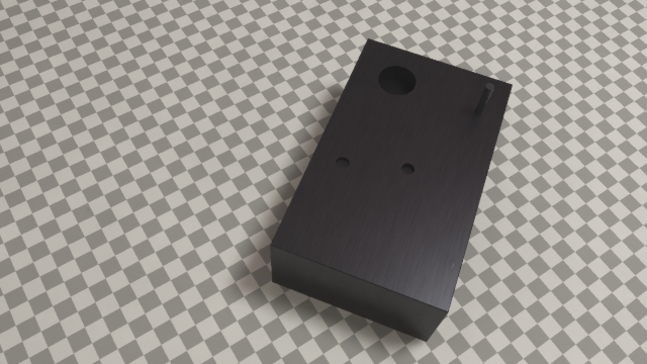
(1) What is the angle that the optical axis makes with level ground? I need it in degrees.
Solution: ~60 deg.
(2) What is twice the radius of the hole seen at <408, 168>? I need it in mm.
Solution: ~8 mm.
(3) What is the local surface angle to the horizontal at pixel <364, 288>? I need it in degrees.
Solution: ~90 deg.
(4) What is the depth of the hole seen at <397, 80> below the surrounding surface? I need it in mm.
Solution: ~14 mm.
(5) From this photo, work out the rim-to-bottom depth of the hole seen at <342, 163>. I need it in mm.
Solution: ~3 mm.
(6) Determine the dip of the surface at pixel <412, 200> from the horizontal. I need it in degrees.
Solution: ~0 deg.
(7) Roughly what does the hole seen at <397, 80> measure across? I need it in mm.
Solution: ~25 mm.
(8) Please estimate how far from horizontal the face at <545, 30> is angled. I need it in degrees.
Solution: ~0 deg.
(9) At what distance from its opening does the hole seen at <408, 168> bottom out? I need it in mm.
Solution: ~4 mm.
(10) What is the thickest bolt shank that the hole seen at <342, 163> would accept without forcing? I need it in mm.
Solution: ~9 mm.
